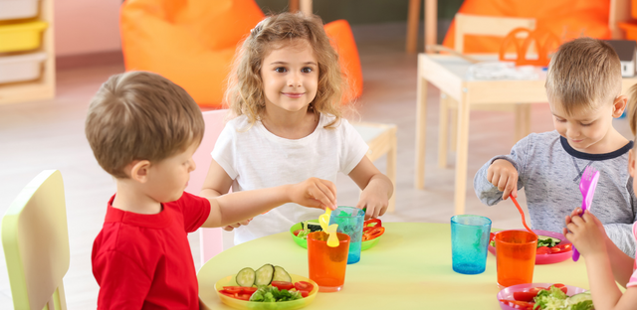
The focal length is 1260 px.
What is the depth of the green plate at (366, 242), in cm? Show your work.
Opposite edges: (289, 230), (384, 229)
Physical size ≈ 18.1 cm
Size in the image = √((384 − 289)² + (230 − 229)²) = 95 px
Distance from the camera = focal length × physical size / size in the image = 1260 × 18.1 / 95 = 240.1 cm
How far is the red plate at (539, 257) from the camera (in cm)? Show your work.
Opposite edges: (488, 245), (571, 248)
Physical size ≈ 15.1 cm
Size in the image = √((571 − 488)² + (248 − 245)²) = 83 px
Distance from the camera = focal length × physical size / size in the image = 1260 × 15.1 / 83 = 229.2 cm
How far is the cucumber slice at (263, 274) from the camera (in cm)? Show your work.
Opposite edges: (265, 264), (265, 285)
Physical size ≈ 3.7 cm
Size in the image = 285 − 264 = 21 px
Distance from the camera = focal length × physical size / size in the image = 1260 × 3.7 / 21 = 222.0 cm
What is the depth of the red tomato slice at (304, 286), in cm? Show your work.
Opposite edges: (294, 284), (313, 287)
Physical size ≈ 3.4 cm
Size in the image = √((313 − 294)² + (287 − 284)²) = 19 px
Distance from the camera = focal length × physical size / size in the image = 1260 × 3.4 / 19 = 225.5 cm
